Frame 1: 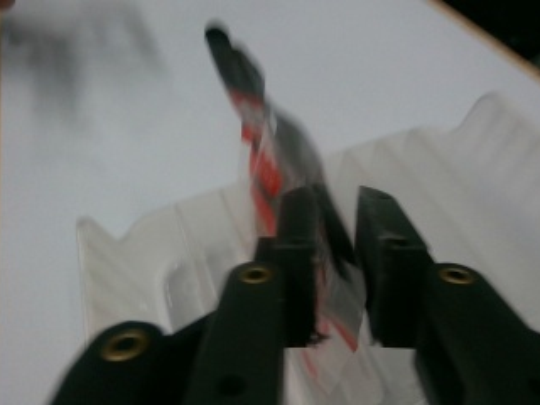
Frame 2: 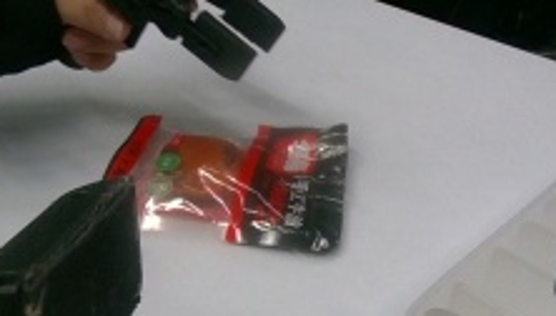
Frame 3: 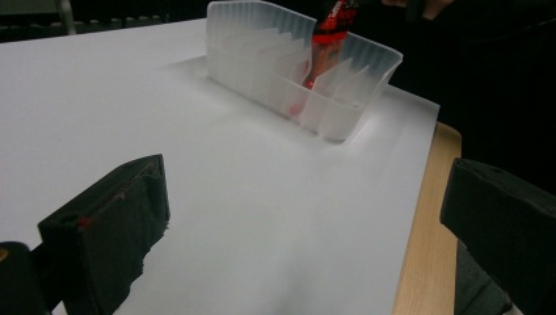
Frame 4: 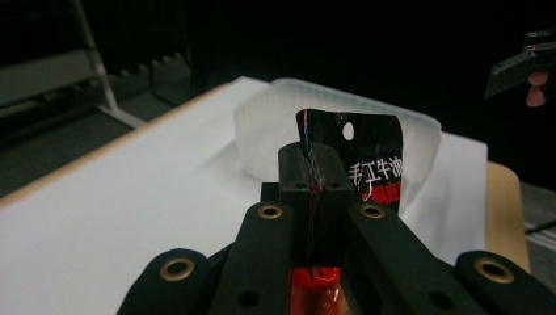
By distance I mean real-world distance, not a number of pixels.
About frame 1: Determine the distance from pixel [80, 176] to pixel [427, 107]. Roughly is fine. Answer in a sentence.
distance from pixel [80, 176] to pixel [427, 107] is roughly 12 inches
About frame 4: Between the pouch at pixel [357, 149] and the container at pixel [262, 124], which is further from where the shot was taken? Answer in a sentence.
Of the container at pixel [262, 124] and the pouch at pixel [357, 149], the one sitting further away is the container.
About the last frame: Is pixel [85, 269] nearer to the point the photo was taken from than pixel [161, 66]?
yes
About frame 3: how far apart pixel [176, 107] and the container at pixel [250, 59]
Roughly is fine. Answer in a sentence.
The real-world distance between pixel [176, 107] and the container at pixel [250, 59] is approximately 4 inches.
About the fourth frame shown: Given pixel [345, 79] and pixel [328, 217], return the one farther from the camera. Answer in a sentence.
Comparing pixel [328, 217] and pixel [345, 79], the more distant object is pixel [345, 79].
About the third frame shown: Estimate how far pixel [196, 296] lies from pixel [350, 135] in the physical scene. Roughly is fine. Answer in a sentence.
Taking depth into account, pixel [350, 135] and pixel [196, 296] are 10 inches apart.
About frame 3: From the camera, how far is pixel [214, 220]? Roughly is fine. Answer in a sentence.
Pixel [214, 220] appears at a camera distance of 8 inches.
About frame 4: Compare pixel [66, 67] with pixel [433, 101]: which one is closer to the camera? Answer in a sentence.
Looking at pixel [66, 67] and pixel [433, 101], what sits nearer the lens is pixel [433, 101].
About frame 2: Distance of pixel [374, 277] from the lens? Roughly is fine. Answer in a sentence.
Measured from the camera, pixel [374, 277] is 12 inches away.
